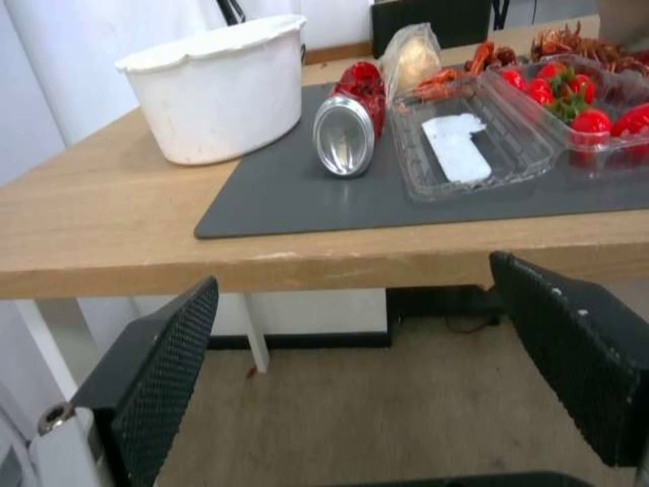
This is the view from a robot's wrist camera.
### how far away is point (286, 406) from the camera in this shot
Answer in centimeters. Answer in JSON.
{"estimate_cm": 104.0}

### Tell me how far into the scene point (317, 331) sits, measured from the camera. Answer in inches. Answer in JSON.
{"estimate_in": 46.8}

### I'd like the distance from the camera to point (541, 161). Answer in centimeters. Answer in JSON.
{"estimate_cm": 23.8}

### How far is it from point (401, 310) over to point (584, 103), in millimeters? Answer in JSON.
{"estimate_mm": 1011}

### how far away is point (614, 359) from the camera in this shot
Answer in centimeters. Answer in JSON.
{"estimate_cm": 7.0}

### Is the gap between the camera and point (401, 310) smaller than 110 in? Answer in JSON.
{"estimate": true}

